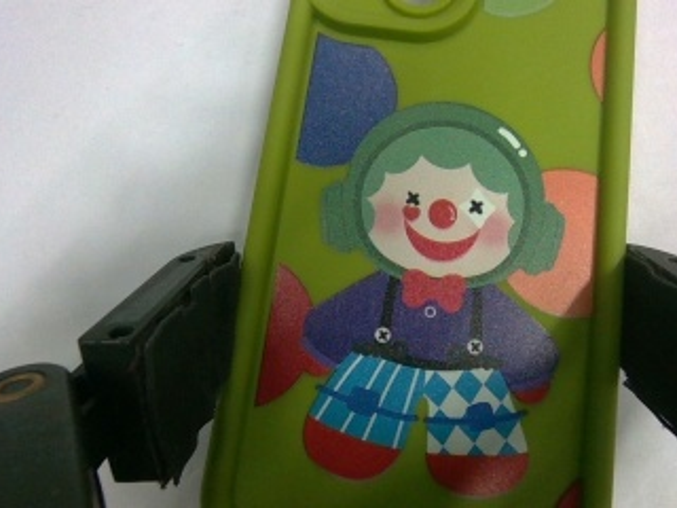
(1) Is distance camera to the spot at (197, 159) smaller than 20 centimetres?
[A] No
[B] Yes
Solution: B
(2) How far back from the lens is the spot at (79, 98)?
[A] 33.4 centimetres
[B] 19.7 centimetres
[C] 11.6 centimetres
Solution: C
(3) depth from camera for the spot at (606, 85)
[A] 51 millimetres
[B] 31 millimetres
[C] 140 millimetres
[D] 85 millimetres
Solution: D
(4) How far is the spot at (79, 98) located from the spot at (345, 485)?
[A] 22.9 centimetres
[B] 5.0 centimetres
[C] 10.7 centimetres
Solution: C
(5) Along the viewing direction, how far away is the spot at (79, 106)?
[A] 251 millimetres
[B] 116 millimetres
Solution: B
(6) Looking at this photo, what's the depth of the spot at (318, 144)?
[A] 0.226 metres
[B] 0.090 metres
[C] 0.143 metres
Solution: B
